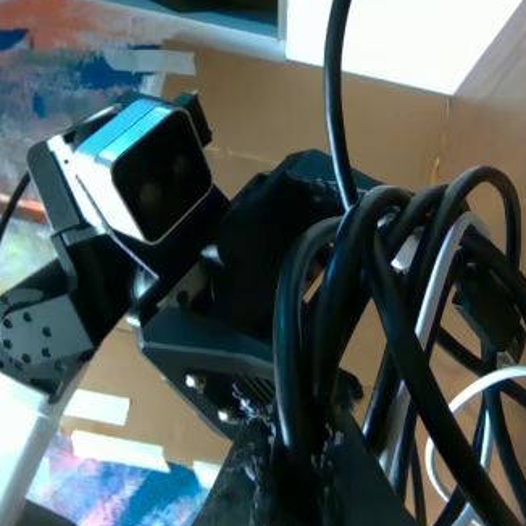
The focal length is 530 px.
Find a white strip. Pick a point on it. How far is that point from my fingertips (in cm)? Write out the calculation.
Where the fingertips would meet: pixel (278, 446), depth ≈ 9.5 cm
White strip: pixel (99, 447), depth ≈ 94.0 cm
Ahead = object depth - fingertip depth = 94.0 - 9.5 = 84.5 cm
Right of the fingertips ≈ -32.4 cm
Down from the fingertips ≈ 31.4 cm
Distance = √(ahead² + right² + down²) = √(84.5² + (-32.4)² + 31.4²) = 95.8 cm
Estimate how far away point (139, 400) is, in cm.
95.9
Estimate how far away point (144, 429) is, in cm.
95.1
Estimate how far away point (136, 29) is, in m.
1.090
